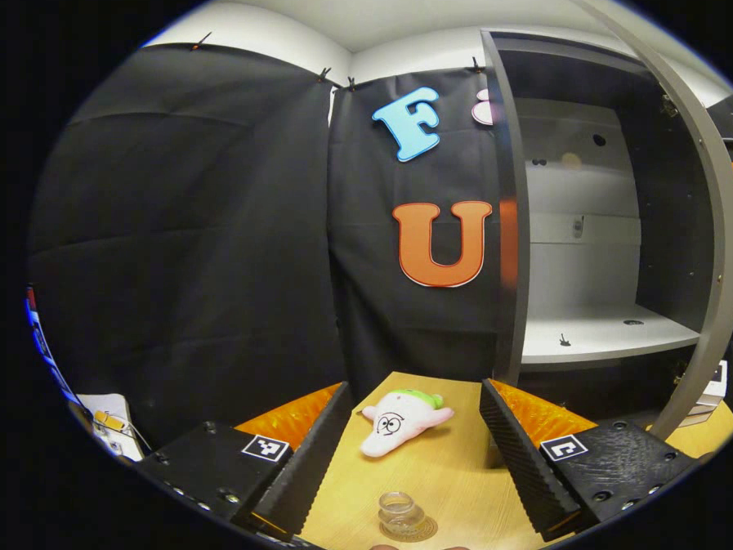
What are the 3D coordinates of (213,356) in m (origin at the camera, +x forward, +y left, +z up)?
(0.645, 0.475, -0.269)

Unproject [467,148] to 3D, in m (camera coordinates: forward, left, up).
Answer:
(0.681, -0.299, 0.460)

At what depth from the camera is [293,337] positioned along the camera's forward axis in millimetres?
796

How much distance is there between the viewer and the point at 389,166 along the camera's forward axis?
2.652 ft

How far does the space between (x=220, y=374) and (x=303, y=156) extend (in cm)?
82.4

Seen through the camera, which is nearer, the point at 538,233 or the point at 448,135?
the point at 538,233

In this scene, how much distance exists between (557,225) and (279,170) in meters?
0.79

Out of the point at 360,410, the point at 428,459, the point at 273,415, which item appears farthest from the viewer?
the point at 360,410

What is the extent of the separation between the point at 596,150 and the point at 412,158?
57.0cm

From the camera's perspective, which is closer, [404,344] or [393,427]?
[393,427]

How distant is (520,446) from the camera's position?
2.63 inches

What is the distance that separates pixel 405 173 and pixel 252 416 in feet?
3.49

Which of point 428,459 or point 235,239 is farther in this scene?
point 235,239

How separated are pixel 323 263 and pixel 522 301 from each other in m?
0.68

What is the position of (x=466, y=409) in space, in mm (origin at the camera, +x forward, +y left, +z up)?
(548, -235, -398)

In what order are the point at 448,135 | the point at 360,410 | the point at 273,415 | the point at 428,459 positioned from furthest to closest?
the point at 448,135
the point at 360,410
the point at 428,459
the point at 273,415

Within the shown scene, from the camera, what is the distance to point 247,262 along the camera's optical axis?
706mm

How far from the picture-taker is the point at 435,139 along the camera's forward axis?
72.6 centimetres

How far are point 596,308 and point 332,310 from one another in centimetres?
76.7

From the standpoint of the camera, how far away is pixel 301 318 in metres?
0.81

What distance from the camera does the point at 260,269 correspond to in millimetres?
730

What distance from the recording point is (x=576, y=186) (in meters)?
0.39

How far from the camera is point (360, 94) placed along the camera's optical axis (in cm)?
82.0
